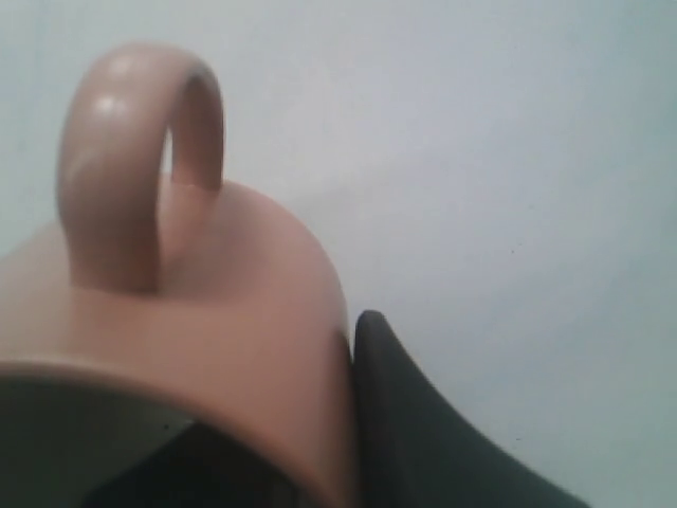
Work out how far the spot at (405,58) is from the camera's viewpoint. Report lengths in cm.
17.9 centimetres
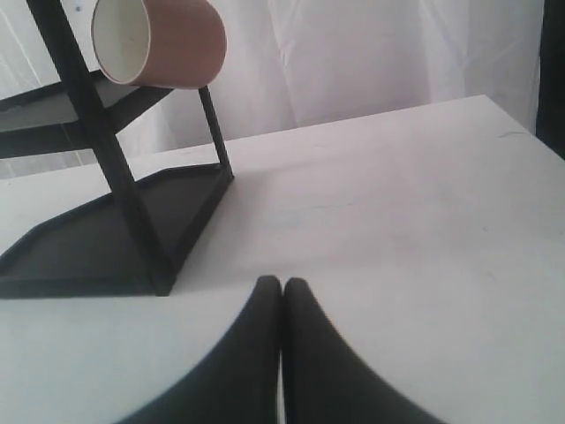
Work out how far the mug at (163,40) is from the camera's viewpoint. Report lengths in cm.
35.2 centimetres
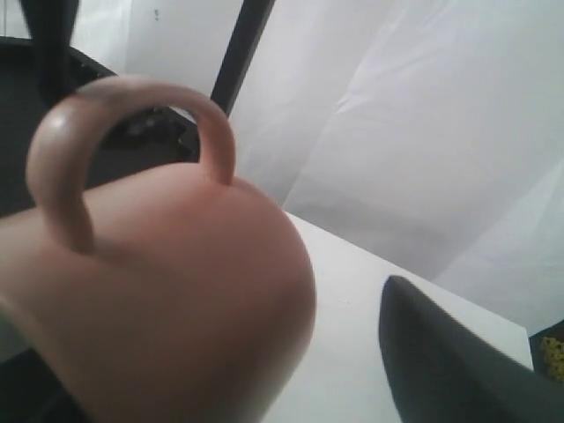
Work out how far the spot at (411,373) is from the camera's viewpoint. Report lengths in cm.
9.8 centimetres
